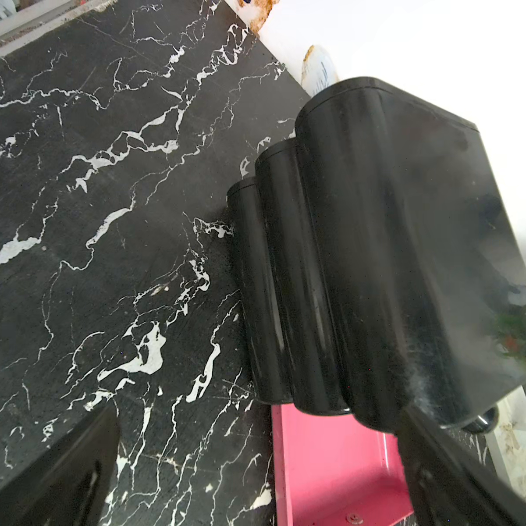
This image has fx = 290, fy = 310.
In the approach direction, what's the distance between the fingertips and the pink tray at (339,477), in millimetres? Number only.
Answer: 111
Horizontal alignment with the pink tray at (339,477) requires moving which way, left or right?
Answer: right
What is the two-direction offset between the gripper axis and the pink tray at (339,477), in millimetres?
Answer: 82 to the right, 236 down
